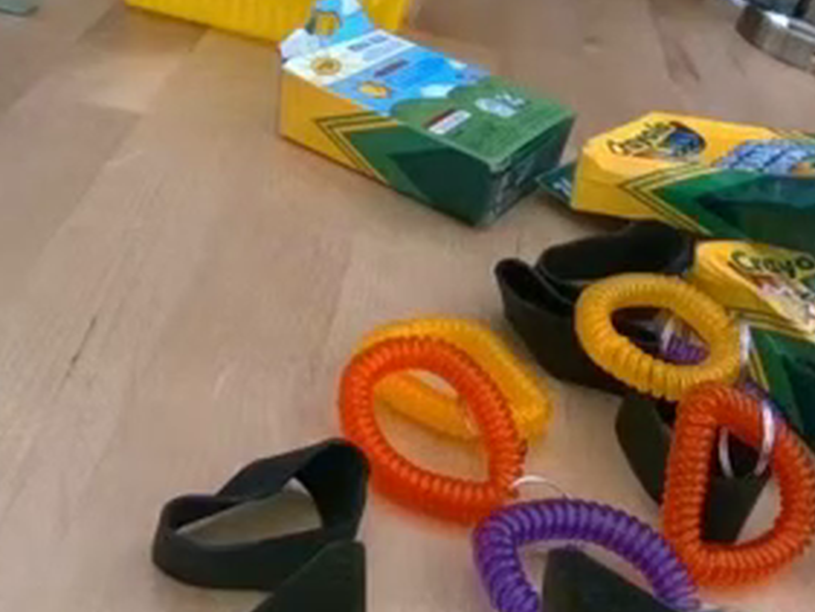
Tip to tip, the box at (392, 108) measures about 13 centimeters.
